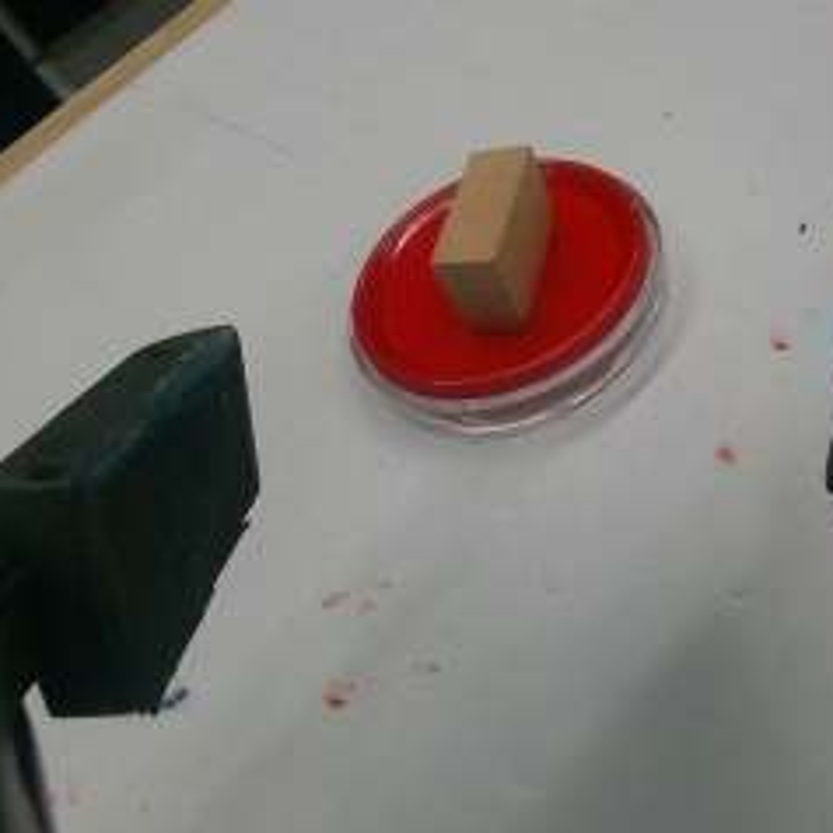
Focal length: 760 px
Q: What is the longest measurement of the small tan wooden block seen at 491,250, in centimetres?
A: Around 4.0 cm.
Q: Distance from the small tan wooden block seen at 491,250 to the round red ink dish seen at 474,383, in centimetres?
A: Around 3.0 cm.
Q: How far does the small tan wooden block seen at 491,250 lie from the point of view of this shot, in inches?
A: Around 6.1 in.
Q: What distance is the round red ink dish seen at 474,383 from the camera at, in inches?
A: Around 6.6 in.
